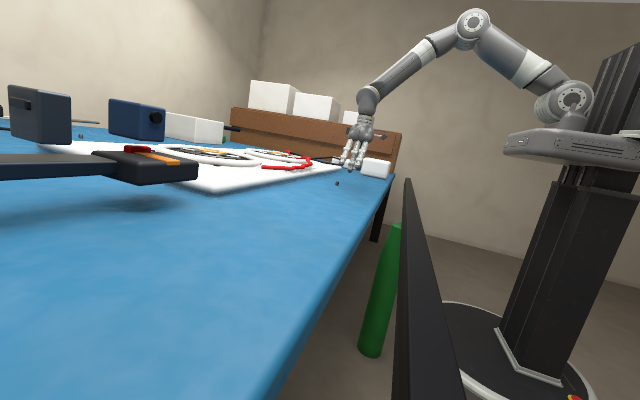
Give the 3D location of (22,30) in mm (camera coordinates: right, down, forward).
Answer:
(-1729, -985, 1531)

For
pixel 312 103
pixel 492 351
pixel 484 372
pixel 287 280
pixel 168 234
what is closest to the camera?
pixel 287 280

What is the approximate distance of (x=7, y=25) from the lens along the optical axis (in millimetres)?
1473

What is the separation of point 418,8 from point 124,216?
3.746 meters

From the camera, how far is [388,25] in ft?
10.390

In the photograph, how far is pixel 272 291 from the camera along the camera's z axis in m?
0.290

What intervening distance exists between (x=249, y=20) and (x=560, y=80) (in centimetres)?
356.9

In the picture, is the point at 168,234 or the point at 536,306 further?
the point at 536,306

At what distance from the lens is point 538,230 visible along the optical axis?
100.1cm

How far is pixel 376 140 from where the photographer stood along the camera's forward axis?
7.719ft

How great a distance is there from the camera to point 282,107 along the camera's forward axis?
8.587ft

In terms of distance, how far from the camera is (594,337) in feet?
5.613

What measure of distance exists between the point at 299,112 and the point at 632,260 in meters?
3.832

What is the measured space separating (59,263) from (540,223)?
1.322 meters

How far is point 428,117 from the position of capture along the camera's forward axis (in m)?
3.186

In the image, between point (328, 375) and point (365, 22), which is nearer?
point (328, 375)

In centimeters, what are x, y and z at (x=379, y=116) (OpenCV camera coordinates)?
(75.8, -106.3, 335.5)

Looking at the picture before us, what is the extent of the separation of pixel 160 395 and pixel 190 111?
3121 mm

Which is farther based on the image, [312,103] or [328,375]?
[312,103]

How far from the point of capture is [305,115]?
2558 millimetres

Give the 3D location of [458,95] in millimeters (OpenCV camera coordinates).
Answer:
(1606, -1212, 3056)

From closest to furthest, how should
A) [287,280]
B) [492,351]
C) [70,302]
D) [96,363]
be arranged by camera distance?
1. [96,363]
2. [70,302]
3. [287,280]
4. [492,351]

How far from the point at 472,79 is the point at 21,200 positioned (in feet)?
11.988
